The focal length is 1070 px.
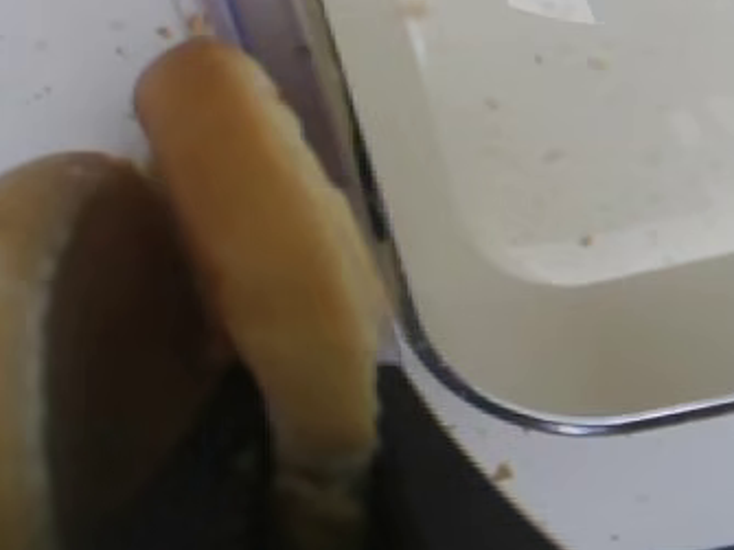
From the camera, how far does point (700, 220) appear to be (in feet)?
0.576

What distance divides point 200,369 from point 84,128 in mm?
45

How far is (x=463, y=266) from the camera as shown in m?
0.175

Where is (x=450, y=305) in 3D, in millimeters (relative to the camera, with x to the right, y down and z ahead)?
(13, 5, 170)

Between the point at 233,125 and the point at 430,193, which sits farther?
the point at 430,193

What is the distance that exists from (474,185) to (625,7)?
1.39 inches

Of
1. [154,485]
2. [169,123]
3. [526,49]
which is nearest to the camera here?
[154,485]

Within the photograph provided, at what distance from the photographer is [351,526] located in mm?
94

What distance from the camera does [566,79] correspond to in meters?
0.162

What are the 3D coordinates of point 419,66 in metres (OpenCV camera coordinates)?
(0.008, -0.031, 0.159)

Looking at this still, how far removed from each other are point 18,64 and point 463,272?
7.7cm

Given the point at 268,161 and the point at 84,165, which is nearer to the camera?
the point at 268,161

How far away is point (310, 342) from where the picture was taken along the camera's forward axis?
0.312 feet

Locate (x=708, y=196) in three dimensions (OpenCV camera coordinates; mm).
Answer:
(54, -13, 173)

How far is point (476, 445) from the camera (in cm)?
20.6

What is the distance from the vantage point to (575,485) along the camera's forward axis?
0.211m

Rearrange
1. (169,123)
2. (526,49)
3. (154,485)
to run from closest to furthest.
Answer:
(154,485), (169,123), (526,49)

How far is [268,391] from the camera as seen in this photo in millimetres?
95

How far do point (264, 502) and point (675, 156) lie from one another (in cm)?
10.0

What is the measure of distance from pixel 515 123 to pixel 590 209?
0.065ft

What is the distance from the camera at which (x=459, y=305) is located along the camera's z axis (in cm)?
17.1

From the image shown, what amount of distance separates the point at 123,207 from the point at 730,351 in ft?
0.310

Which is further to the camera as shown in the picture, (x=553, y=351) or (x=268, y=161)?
(x=553, y=351)
